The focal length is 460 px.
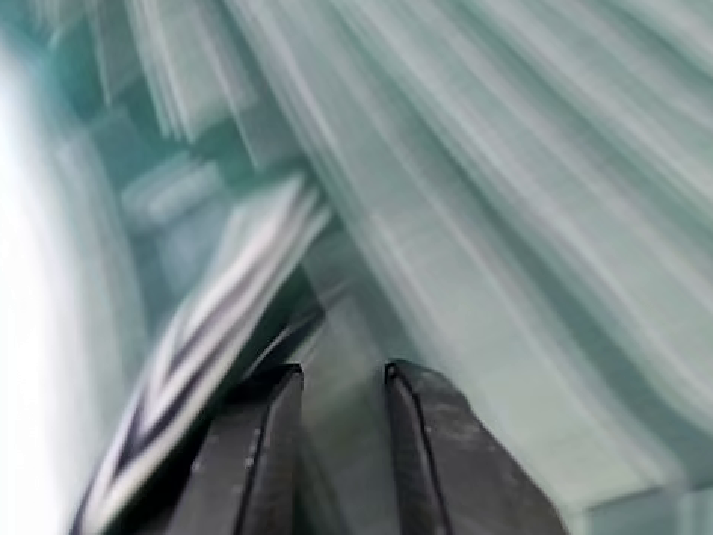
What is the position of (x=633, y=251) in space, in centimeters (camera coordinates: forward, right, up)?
(12.3, 7.4, 0.4)

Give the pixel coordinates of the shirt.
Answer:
[561,151]

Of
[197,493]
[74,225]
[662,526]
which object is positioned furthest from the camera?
[74,225]

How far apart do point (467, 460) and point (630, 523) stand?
57 millimetres

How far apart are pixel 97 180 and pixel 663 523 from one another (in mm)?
164

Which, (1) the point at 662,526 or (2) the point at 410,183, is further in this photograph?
(2) the point at 410,183

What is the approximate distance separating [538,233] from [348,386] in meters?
0.07

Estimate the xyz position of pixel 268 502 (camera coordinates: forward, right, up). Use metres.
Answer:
(0.061, -0.012, -0.033)

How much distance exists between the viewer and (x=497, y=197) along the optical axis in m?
0.14

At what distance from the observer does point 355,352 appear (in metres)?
0.11

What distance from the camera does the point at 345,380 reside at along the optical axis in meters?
0.10

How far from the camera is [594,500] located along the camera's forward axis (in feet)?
0.30

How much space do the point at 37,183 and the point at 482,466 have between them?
6.00 inches

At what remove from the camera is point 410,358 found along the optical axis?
0.11 meters

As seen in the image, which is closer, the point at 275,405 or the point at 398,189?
the point at 275,405

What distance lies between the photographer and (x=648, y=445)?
9.8cm

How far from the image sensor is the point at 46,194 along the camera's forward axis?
5.61 inches

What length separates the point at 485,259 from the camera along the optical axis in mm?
128
